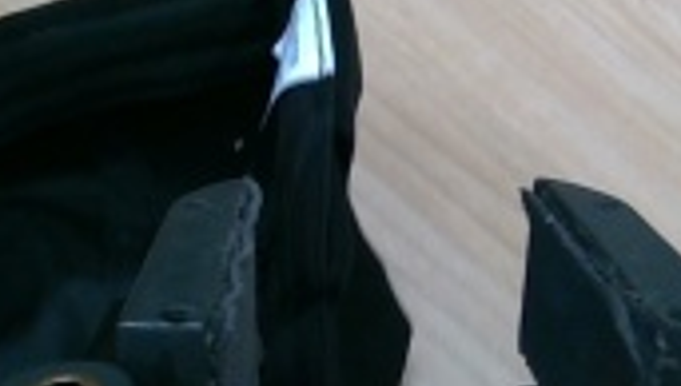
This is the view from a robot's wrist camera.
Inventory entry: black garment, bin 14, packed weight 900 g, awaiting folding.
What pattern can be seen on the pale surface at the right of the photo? It has faint diagonal streaks like wood grain.
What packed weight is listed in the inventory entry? 900 g
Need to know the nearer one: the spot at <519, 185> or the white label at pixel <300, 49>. white label at pixel <300, 49>
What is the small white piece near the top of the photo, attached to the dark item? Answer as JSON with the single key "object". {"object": "label"}
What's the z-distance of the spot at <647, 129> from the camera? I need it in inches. 10.1
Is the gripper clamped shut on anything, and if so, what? No, its jaws are apart
